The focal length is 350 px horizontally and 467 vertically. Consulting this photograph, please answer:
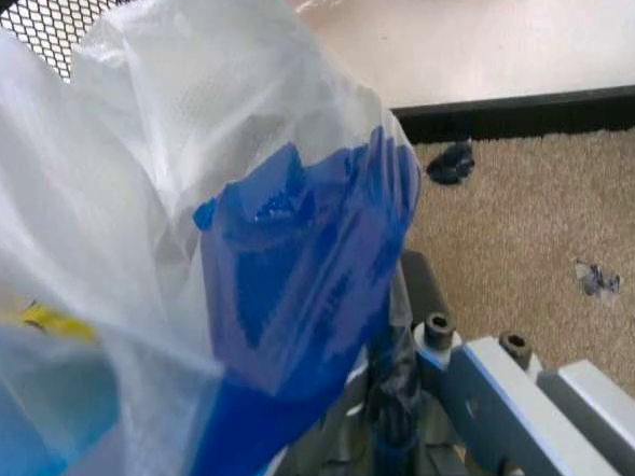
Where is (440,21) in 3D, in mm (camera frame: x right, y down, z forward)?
(133, -176, 375)

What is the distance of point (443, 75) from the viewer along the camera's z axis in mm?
420

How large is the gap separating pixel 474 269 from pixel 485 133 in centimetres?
14.5

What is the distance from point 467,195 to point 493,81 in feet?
0.348

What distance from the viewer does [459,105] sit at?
1.448ft

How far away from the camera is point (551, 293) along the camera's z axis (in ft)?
1.223

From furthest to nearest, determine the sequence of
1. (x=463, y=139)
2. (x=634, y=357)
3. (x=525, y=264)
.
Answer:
(x=463, y=139) → (x=525, y=264) → (x=634, y=357)

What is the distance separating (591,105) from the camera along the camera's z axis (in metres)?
0.400

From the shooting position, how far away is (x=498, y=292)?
0.391 metres

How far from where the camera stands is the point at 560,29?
0.355 m

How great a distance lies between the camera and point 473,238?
1.389 ft

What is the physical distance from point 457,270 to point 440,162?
0.399 feet

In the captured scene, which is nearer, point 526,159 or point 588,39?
point 588,39

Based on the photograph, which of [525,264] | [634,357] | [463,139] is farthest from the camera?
[463,139]

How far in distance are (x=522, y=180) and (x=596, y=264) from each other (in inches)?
4.24

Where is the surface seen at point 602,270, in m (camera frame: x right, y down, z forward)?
(0.304, 0.026, 0.364)

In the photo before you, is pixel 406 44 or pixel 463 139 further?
pixel 463 139

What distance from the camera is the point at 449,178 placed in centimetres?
46.2

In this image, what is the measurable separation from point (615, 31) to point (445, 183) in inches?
7.93

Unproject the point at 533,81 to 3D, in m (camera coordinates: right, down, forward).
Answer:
(0.250, -0.137, 0.400)

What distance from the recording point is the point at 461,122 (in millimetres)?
454

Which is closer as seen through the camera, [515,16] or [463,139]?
[515,16]

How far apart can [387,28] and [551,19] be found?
165mm
